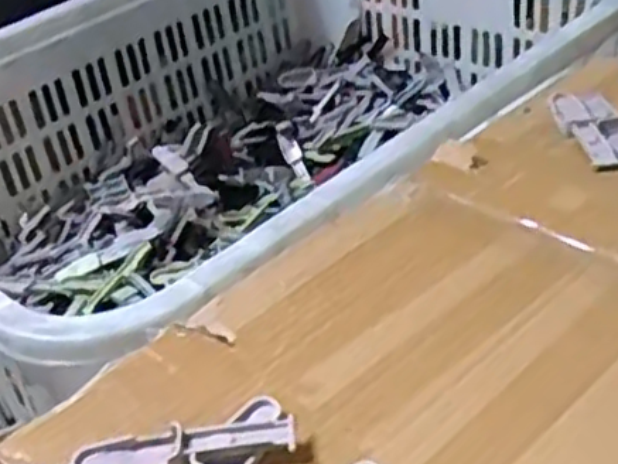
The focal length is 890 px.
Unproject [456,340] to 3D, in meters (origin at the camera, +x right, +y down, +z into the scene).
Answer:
(0.076, 0.056, 0.466)

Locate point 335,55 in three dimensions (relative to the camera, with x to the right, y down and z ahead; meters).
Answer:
(0.038, -0.255, 1.289)

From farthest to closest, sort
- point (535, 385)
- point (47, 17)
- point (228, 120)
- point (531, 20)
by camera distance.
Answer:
point (228, 120) > point (531, 20) > point (47, 17) > point (535, 385)

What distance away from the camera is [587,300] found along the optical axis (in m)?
0.484

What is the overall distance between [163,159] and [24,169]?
0.574 feet

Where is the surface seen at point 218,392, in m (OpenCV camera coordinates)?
(-0.047, 0.082, 0.455)

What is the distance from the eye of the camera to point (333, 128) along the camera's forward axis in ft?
4.056

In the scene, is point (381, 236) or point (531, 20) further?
point (531, 20)

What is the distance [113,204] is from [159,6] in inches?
10.45

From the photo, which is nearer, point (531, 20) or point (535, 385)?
point (535, 385)

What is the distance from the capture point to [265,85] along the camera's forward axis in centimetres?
126.8

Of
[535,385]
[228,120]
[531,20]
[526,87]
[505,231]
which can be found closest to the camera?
[535,385]

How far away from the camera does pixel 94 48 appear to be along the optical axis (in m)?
1.059

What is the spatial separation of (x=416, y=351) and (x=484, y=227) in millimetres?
122

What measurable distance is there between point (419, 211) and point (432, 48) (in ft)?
2.278

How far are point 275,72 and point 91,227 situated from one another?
0.390m

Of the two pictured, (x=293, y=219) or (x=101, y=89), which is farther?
(x=101, y=89)

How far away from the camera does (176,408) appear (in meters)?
0.448

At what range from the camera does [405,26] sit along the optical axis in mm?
1233

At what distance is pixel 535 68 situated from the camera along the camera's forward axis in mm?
759

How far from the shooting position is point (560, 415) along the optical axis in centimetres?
41.9

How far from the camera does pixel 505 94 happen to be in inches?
28.84

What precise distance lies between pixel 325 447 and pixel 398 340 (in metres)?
0.079
